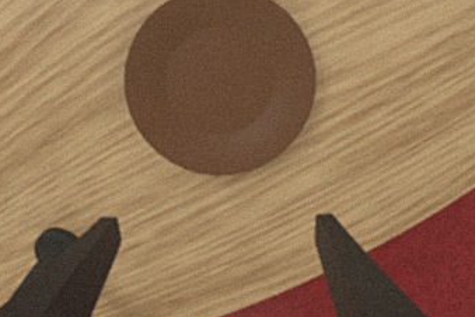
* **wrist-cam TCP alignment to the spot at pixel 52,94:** 239mm to the left, 5mm up
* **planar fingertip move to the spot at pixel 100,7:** 164mm to the left, 114mm up
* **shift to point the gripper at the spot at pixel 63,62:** 218mm to the left, 47mm up
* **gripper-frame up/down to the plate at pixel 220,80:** 17mm up
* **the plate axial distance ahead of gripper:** 314mm
